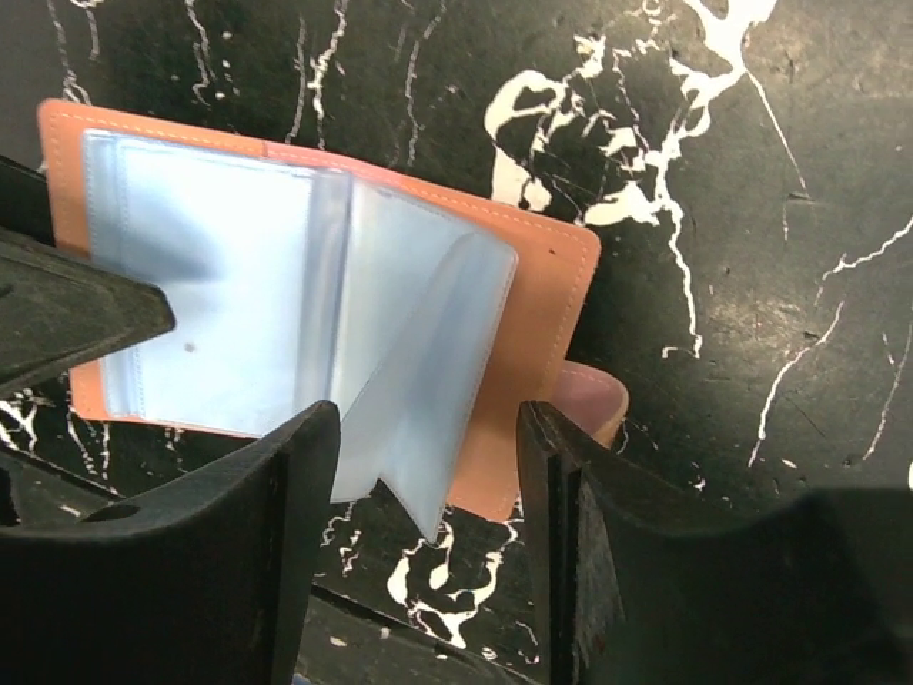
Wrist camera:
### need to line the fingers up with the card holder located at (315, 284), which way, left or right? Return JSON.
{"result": "left"}

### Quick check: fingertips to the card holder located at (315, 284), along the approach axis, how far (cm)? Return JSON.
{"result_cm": 4.0}

